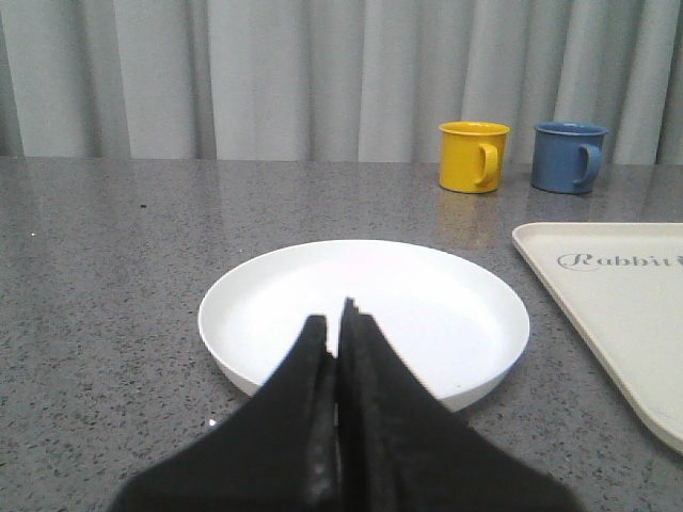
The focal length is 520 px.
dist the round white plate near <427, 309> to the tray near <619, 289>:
5.2 in.
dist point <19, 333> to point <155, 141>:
18.0 in.
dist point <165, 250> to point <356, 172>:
12.1 in.
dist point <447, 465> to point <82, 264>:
15.7 in.
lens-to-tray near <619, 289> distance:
13.9 in.
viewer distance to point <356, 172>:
26.5 in.
